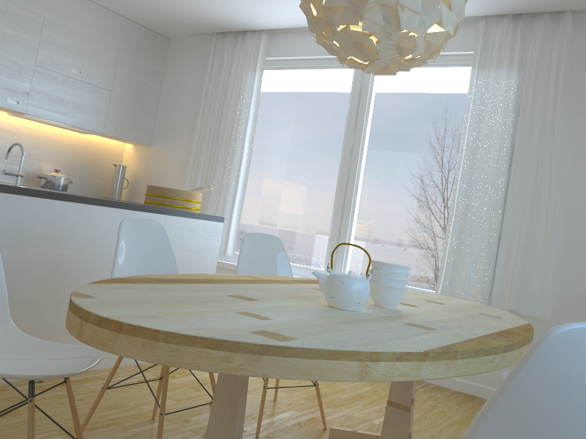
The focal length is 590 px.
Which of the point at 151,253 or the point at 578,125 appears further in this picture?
the point at 578,125

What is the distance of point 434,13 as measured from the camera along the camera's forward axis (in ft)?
6.50

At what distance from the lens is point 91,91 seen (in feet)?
17.9

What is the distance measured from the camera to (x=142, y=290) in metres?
1.67

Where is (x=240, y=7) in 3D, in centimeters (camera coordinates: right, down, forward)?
(-44, -178, 485)

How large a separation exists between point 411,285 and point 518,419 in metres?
3.81

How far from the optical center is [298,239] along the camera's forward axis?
203 inches

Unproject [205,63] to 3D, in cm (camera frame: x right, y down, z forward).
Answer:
(-87, -156, 584)

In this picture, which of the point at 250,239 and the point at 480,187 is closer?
the point at 250,239

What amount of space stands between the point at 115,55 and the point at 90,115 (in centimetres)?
64

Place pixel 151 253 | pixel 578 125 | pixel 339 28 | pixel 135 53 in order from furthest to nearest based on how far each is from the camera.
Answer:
pixel 135 53
pixel 578 125
pixel 151 253
pixel 339 28

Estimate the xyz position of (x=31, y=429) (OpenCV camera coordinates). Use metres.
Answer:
(-0.70, 0.56, 1.65)

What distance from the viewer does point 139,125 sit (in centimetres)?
598

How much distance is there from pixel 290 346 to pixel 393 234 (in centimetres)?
354

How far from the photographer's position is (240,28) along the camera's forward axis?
17.8 feet

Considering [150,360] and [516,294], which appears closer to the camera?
[150,360]

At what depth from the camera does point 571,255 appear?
12.7ft

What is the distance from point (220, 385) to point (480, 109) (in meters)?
3.31

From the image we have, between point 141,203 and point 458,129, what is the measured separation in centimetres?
331

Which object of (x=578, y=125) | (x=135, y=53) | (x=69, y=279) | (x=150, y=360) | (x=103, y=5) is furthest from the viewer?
(x=135, y=53)

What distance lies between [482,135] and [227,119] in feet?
7.84

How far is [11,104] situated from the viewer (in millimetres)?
4860

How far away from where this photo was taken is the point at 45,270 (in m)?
3.07
